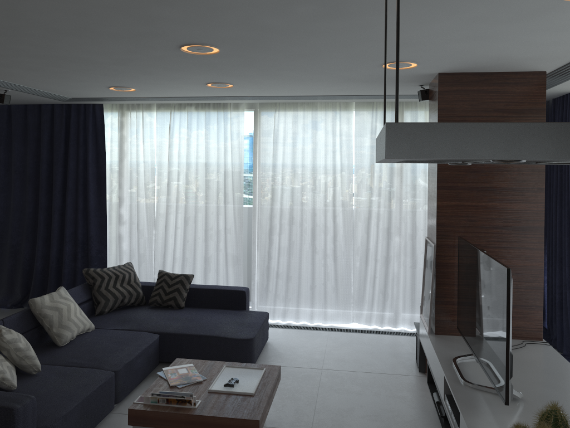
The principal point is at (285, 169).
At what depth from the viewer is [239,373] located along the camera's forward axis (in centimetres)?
346

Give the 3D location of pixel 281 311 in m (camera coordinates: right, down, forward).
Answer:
(-0.04, 1.65, 5.75)

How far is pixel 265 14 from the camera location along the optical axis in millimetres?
2459

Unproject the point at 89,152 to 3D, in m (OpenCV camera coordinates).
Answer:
(-2.39, -0.21, 6.03)

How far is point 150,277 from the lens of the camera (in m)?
6.02

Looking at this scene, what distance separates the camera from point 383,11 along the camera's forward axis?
7.82 ft

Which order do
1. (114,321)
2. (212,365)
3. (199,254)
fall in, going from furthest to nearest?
1. (199,254)
2. (114,321)
3. (212,365)

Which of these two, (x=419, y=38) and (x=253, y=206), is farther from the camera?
(x=253, y=206)

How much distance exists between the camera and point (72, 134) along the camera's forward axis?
6.07 m

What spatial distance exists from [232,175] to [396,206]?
6.32 feet

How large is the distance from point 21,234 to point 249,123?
3205mm

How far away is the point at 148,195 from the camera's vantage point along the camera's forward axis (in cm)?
603

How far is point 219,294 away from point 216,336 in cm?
88

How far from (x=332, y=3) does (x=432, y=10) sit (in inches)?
19.5

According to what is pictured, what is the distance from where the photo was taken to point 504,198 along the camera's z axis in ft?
12.4

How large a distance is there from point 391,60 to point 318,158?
2.35 metres

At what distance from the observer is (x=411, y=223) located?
5.49 m

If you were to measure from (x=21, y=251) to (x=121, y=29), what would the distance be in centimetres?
455

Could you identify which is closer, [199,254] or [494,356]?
[494,356]

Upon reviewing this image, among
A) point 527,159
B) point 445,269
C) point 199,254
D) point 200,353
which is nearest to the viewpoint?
point 527,159

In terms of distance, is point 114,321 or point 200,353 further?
point 114,321

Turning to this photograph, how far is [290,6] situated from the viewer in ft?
7.66

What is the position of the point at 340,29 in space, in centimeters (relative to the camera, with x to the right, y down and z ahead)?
(31, -77, 271)
